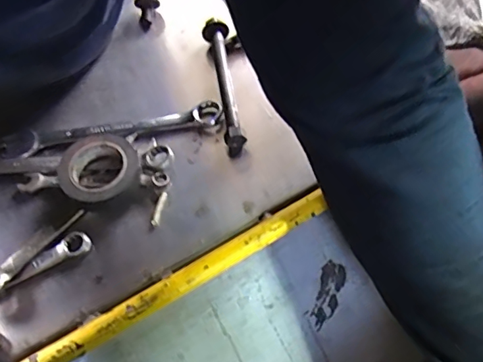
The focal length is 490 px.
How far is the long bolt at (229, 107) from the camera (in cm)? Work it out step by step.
Opposite edges: (212, 18), (240, 152)
Physical span ~ 11.9 cm
Apparent span = sqrt((240 - 212)**2 + (152 - 18)**2) = 137 px
Depth = focal length * physical span / apparent span = 490 * 11.9 / 137 = 42.6 cm
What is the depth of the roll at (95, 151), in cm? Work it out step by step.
Opposite edges: (56, 168), (139, 168)
Physical span ~ 6.2 cm
Apparent span = 139 - 56 = 83 px
Depth = focal length * physical span / apparent span = 490 * 6.2 / 83 = 36.6 cm
